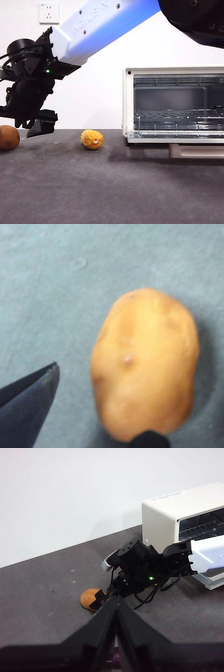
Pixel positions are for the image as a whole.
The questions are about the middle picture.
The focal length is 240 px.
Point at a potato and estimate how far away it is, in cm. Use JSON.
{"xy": [145, 363], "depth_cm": 12.2}
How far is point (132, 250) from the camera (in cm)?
24.6
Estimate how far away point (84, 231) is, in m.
0.274
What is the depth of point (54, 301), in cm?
22.4
